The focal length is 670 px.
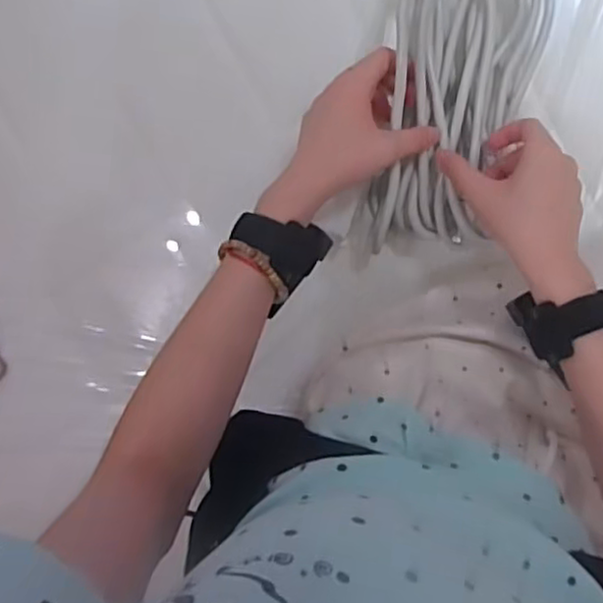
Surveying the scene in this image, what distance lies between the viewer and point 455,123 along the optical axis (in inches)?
19.08

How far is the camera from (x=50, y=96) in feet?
1.935

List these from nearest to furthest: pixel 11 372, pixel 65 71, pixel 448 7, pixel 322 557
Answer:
pixel 322 557 → pixel 448 7 → pixel 65 71 → pixel 11 372

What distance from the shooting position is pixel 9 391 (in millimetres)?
656

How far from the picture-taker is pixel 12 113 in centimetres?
60.4

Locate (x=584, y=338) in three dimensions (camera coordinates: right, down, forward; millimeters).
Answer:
(169, 21, 388)

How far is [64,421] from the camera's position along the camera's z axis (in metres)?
0.640

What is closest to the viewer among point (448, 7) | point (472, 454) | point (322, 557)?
point (322, 557)

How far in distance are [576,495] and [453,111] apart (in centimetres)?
28.1

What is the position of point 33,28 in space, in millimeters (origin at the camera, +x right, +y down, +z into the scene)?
(-231, -239, 588)

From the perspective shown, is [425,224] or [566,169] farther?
[425,224]

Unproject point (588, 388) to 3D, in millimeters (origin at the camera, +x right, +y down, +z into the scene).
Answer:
(166, 49, 380)

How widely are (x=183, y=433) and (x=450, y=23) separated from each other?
33.9cm

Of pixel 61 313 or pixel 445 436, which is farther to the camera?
pixel 61 313

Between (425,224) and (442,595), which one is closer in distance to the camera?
(442,595)

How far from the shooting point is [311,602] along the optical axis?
229 millimetres

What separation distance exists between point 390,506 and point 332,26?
15.69 inches

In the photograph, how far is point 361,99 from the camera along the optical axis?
0.441m

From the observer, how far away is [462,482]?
1.257ft

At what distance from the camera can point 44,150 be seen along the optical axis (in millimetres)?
603

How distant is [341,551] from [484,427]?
21.7 centimetres

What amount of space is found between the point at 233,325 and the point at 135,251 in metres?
0.227

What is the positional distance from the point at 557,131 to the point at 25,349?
506mm
